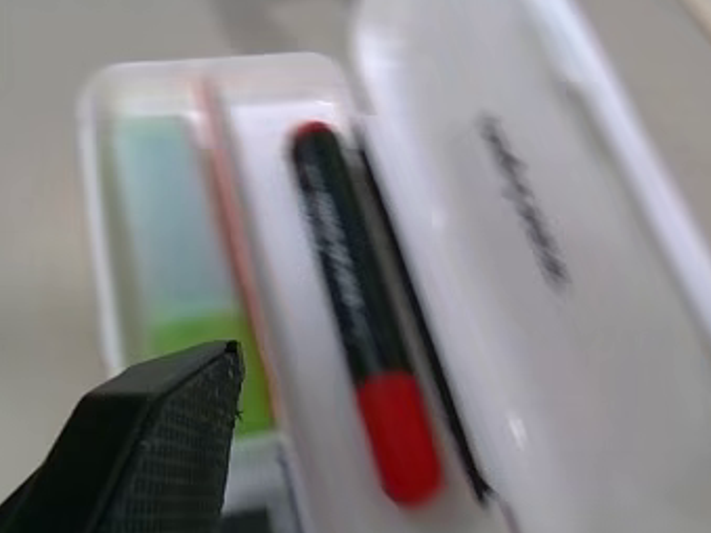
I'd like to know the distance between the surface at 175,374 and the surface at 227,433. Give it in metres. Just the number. 0.017
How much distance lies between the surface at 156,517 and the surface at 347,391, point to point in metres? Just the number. 0.149
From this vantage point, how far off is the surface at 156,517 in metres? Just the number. 0.072
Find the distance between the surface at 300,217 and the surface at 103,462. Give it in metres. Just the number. 0.189
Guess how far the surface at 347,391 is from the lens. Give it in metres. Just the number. 0.220
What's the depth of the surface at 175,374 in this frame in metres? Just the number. 0.086
